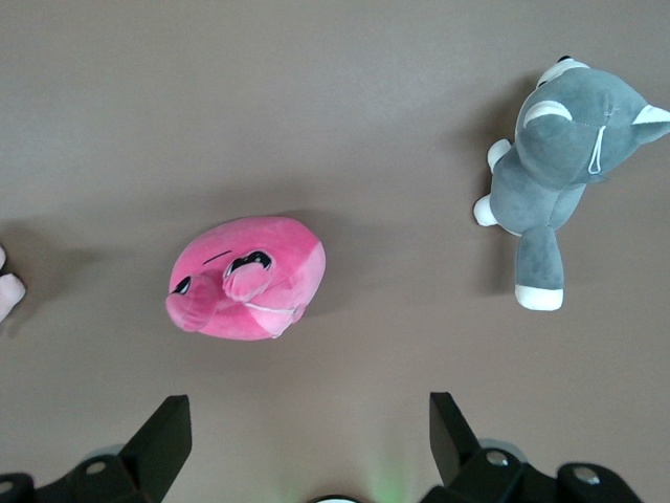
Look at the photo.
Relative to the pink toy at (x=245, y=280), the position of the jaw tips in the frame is lower.
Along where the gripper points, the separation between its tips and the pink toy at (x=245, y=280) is 21 cm.
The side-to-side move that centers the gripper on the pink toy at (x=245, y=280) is 7 cm to the left.
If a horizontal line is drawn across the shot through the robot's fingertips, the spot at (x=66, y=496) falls below it.
